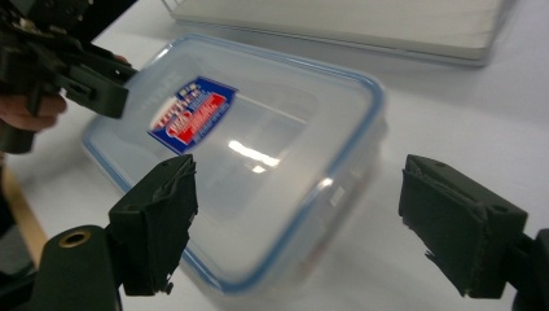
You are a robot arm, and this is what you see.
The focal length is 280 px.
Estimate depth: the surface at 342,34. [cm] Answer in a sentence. The camera sees the surface at 342,34 at a depth of 25.0 cm.
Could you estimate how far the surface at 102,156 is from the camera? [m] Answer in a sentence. From the viewpoint of this photo, the surface at 102,156 is 0.186 m away.
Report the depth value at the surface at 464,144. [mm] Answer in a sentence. From the viewpoint of this photo, the surface at 464,144 is 174 mm away.
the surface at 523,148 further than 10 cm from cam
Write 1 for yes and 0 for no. 1
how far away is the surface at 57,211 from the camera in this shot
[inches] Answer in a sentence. The distance between the lens and the surface at 57,211 is 11.1 in.
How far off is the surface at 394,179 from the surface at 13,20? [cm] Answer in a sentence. Between the surface at 13,20 and the surface at 394,179, the distance is 29.3 cm.
